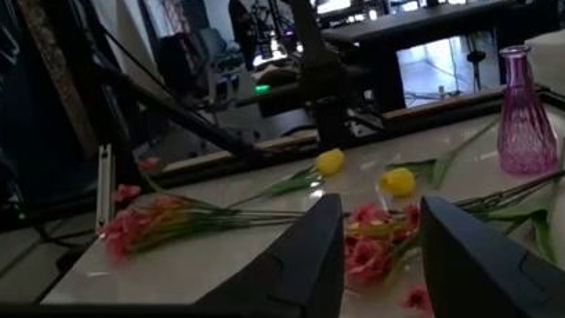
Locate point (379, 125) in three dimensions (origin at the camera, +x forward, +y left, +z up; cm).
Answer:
(75.7, -16.6, 5.8)

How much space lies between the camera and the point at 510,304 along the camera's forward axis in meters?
0.059

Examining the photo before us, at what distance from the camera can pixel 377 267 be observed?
1.285 ft

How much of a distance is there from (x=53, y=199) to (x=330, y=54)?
0.568m

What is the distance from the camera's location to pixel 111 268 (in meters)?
0.572

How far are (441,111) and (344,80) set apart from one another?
0.636 feet

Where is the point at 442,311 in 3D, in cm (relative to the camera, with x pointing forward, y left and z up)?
(8.7, -3.2, -3.0)

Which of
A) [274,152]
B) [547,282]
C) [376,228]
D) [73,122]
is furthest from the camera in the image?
[73,122]

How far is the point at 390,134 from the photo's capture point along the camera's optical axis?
29.02 inches

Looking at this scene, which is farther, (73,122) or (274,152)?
(73,122)

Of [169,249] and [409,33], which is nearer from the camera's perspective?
[169,249]

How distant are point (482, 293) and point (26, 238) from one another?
93.6 cm

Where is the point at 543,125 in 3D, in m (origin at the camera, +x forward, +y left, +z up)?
(0.492, -0.305, 0.039)

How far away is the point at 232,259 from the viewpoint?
51.3cm

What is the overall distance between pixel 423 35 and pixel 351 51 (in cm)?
19.3

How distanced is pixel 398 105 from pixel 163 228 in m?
0.698

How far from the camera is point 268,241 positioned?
52.7 cm

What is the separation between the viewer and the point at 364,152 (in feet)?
2.331

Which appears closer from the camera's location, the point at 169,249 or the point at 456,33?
the point at 169,249

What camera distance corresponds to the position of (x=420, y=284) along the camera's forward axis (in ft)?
1.239

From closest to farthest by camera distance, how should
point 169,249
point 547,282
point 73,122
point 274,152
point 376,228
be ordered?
point 547,282 → point 376,228 → point 169,249 → point 274,152 → point 73,122

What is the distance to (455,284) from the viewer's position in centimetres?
8.0

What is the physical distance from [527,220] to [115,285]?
0.438 m
